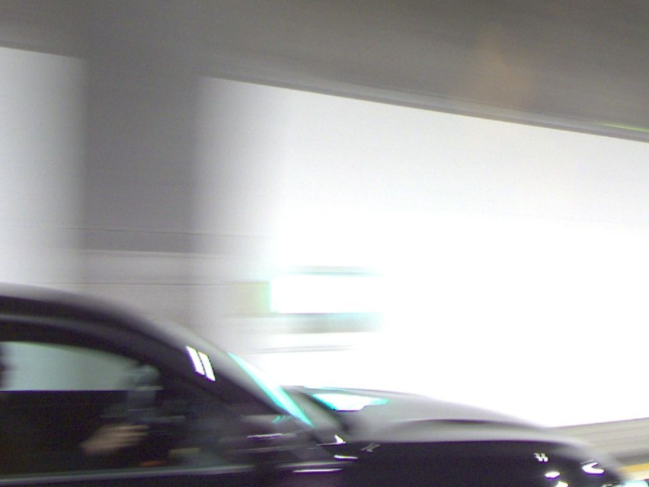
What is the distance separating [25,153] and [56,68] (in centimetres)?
64

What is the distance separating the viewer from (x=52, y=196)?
6044mm

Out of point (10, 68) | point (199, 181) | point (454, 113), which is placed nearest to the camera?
point (10, 68)

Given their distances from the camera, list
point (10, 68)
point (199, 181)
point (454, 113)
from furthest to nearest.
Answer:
1. point (454, 113)
2. point (199, 181)
3. point (10, 68)

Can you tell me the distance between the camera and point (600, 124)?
772 cm

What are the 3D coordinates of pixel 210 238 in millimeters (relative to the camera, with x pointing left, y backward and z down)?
(921, -6467, -31)

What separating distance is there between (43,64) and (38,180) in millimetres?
806

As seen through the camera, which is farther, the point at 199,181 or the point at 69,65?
the point at 199,181

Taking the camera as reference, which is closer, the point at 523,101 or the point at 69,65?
the point at 69,65

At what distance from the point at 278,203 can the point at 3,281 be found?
218 cm

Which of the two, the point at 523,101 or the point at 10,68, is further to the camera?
the point at 523,101

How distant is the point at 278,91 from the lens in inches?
255

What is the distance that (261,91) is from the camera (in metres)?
6.45

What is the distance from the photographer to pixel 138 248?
628 cm

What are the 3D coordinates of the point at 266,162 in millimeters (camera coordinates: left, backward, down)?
(460, -6562, -652)

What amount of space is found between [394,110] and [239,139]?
1.42 m

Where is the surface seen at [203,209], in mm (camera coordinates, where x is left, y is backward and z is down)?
(966, -6446, -265)

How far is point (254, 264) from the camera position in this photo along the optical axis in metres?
6.60

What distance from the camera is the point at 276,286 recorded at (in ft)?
21.9

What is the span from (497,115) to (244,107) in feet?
8.03

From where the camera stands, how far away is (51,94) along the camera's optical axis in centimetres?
592

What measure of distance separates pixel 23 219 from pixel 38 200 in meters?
0.17

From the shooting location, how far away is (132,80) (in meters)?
6.07
